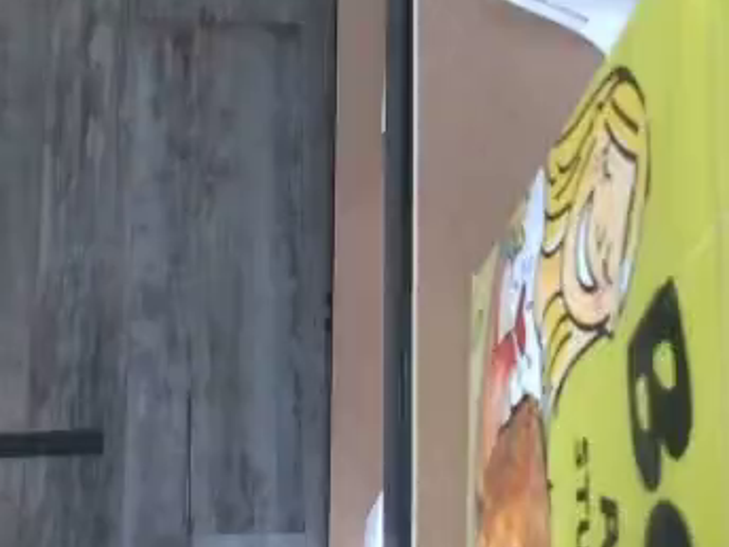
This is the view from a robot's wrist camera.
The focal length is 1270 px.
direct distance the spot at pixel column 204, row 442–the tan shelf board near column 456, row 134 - 0.719 metres.
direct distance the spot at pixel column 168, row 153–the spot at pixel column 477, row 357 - 0.807 metres.
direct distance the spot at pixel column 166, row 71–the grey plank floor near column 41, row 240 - 0.172 metres.
